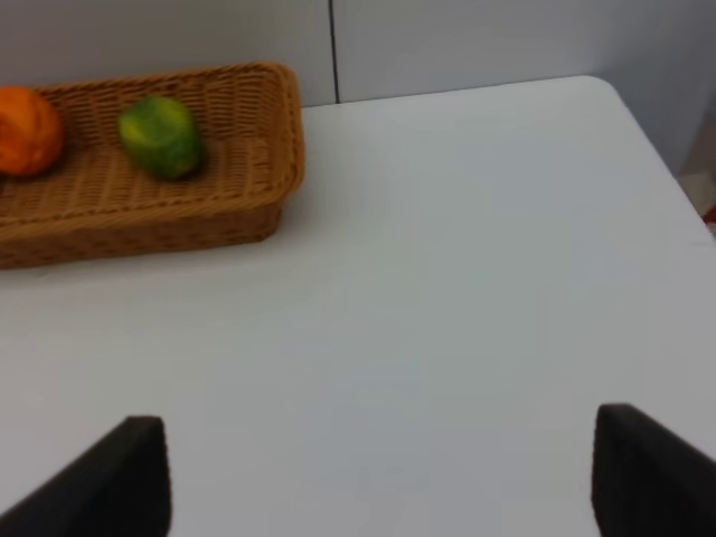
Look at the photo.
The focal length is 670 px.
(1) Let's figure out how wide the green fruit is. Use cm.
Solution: 6.0 cm.
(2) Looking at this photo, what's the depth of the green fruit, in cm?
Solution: 55.1 cm.
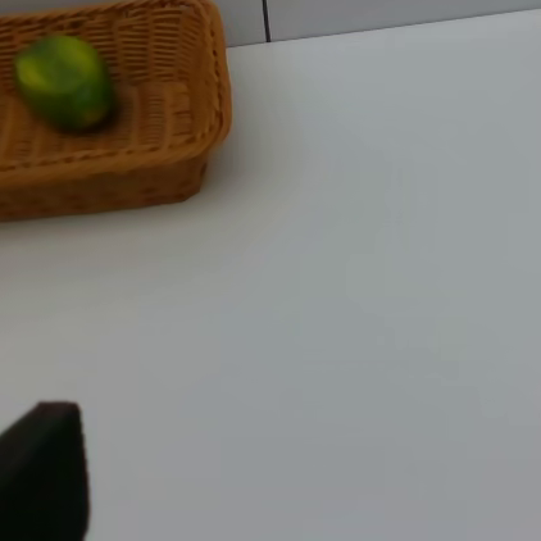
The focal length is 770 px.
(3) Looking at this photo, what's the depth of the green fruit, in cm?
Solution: 54.8 cm.
